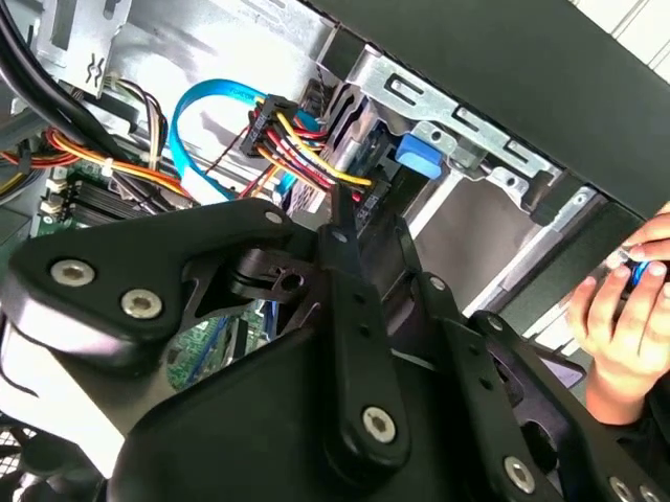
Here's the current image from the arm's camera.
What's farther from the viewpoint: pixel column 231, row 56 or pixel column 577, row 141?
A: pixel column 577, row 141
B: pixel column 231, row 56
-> B: pixel column 231, row 56
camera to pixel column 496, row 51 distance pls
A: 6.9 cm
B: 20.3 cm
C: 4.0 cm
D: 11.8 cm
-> D: 11.8 cm
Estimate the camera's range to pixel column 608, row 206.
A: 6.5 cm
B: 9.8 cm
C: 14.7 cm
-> C: 14.7 cm
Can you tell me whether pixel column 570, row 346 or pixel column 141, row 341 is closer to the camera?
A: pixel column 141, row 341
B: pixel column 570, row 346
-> A: pixel column 141, row 341
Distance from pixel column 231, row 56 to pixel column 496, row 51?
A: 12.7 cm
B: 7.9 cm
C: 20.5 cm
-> C: 20.5 cm
